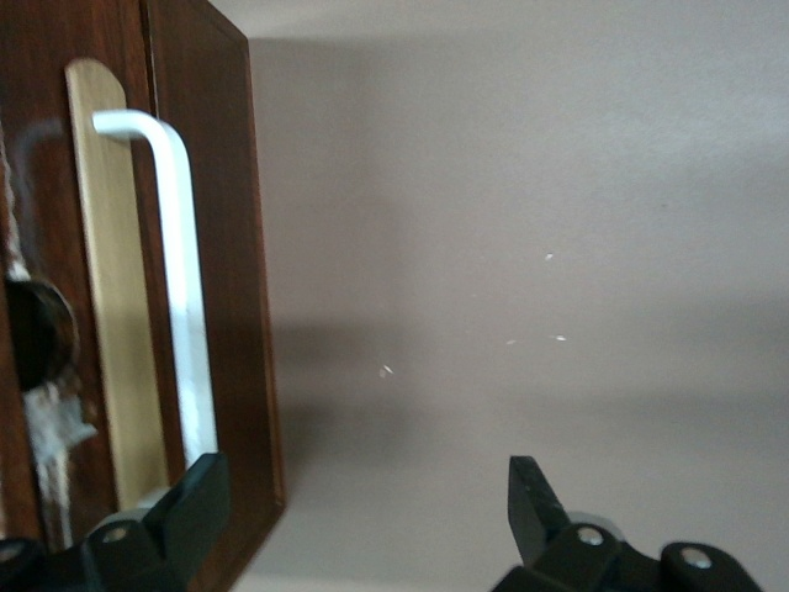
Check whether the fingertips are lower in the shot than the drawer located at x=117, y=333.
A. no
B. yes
B.
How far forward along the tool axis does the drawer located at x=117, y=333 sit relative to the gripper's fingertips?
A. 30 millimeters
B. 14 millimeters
A.
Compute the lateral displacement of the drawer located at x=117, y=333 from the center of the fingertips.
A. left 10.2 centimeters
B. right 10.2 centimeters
A.
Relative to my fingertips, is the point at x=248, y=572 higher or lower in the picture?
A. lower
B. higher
A.
